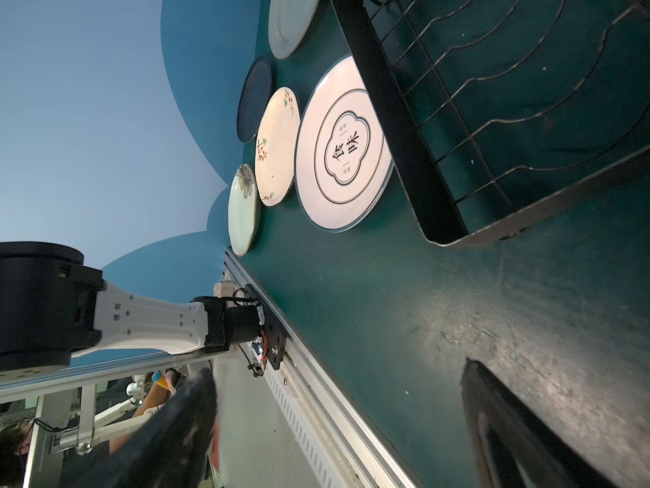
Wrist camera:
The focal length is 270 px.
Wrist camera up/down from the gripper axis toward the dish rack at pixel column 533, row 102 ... up
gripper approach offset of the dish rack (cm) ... 13.8
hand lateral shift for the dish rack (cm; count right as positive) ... 14.0
